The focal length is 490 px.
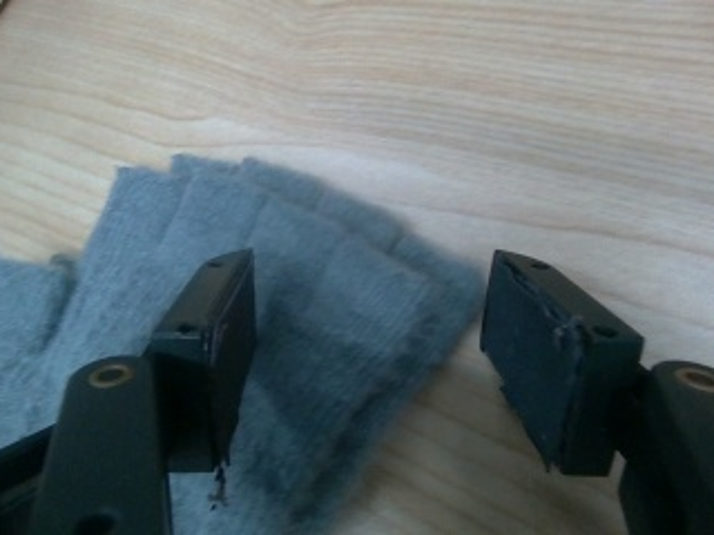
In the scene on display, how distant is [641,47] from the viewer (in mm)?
126

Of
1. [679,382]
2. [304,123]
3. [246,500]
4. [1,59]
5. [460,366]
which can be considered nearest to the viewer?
[679,382]

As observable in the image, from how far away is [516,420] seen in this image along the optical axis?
105 millimetres

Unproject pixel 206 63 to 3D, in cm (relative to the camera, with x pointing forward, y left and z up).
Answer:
(16.0, 5.1, 6.9)

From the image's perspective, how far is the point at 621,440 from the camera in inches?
2.81

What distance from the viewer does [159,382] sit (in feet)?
0.213

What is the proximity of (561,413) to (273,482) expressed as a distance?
0.052 m

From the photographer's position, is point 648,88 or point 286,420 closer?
point 286,420

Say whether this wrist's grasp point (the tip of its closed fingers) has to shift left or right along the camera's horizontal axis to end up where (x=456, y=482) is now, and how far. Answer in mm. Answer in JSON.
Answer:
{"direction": "right", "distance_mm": 20}

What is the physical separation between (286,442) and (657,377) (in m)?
0.062

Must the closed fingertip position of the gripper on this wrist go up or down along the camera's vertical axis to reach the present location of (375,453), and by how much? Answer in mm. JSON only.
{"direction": "down", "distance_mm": 35}

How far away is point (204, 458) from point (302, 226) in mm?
49

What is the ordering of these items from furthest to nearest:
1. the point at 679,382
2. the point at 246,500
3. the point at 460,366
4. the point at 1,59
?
1. the point at 1,59
2. the point at 460,366
3. the point at 246,500
4. the point at 679,382

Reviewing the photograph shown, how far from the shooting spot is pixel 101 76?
0.557ft

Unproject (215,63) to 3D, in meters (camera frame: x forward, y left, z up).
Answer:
(0.159, 0.048, 0.068)

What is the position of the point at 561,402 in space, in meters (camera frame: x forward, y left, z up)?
(0.073, -0.030, -0.020)

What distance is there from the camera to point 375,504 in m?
0.105

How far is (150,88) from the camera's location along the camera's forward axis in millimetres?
162

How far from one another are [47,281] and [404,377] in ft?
0.296

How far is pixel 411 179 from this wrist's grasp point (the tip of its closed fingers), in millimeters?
36

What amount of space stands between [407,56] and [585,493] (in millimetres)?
119

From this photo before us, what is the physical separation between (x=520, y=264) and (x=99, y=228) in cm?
10.1

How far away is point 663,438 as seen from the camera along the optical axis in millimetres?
61

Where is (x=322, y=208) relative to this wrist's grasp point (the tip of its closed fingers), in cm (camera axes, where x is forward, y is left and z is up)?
(1.6, 1.0, 2.2)

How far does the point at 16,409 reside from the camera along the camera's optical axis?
105 mm

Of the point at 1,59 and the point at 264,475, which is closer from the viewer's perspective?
the point at 264,475

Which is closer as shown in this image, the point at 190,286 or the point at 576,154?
the point at 190,286
